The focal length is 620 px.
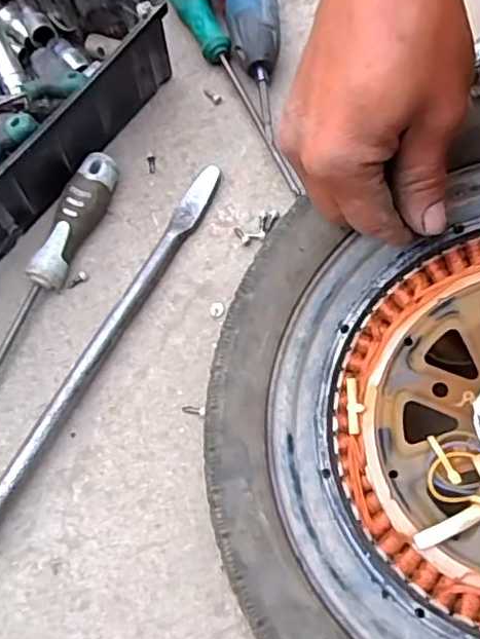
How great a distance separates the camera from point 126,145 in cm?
51.4

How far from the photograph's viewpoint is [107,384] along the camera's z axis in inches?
17.36

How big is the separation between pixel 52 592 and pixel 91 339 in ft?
0.545

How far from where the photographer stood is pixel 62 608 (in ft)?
1.272

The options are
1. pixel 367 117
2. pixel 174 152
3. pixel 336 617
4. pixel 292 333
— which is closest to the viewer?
pixel 367 117

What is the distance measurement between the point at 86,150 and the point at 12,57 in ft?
0.329

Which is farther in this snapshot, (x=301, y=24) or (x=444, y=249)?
(x=301, y=24)

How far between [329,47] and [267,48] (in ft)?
0.829

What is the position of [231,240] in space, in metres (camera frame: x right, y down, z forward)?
(-0.006, -0.061, 0.479)

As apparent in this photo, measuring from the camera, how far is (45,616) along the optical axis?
0.386 meters

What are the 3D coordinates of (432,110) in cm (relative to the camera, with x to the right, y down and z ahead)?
(8.1, -8.9, 26.4)

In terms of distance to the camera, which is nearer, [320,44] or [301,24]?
[320,44]

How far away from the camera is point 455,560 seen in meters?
0.297

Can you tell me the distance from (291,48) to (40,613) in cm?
47.9

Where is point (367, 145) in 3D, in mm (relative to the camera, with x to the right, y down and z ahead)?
(55, -75, 266)

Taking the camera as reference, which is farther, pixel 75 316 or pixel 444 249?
pixel 75 316

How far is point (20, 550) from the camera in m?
0.402

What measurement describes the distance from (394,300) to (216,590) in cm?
21.2

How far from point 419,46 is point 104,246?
0.295 metres

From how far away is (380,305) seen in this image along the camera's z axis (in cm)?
35.0

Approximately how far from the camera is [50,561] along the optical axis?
399mm

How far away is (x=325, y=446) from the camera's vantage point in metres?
0.345

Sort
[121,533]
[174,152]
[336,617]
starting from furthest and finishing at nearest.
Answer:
[174,152]
[121,533]
[336,617]
